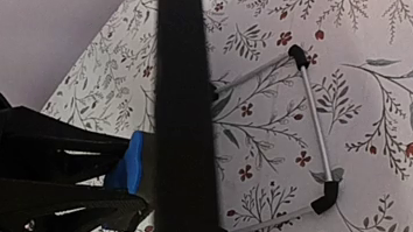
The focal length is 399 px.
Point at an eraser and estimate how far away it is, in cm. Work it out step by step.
Position in the image: (132, 165)
Edges: (128, 192), (150, 133)
Size in the image = sqrt((150 - 128)^2 + (192 - 133)^2) = 63 px
Real size: about 3.3 cm
Depth = focal length * real size / size in the image = 399 * 3.3 / 63 = 20.9 cm
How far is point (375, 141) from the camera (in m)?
0.26
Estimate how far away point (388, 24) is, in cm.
28.1
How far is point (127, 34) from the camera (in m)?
0.61
